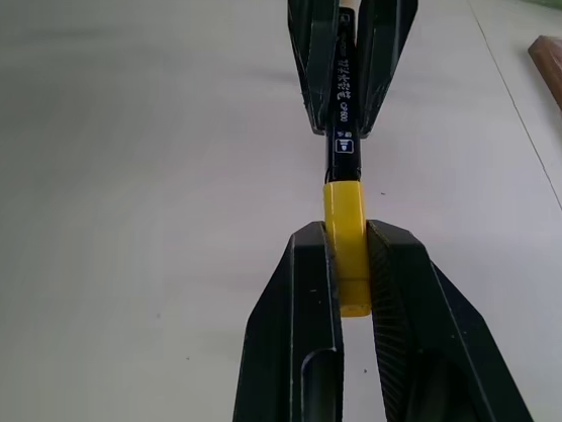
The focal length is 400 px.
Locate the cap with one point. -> <348, 232>
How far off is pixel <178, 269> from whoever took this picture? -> Around 202 mm.
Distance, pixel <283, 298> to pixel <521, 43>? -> It comes to 433 mm.
